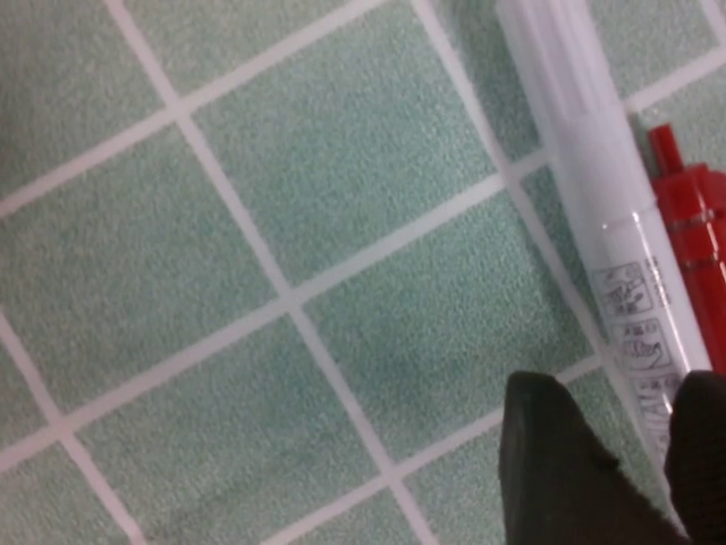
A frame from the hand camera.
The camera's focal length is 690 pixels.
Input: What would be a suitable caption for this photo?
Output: A white tube and a red object lie on a green gridded surface near a gripper's dark fingers.
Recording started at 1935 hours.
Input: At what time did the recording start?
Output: The recording started at 1935 hours.
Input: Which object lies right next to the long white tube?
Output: A red object lies right next to the white tube.
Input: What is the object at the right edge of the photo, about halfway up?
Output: It is a glossy red object with a narrow tip sticking out of its end.
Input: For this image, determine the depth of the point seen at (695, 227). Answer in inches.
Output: About 4.8 inches.
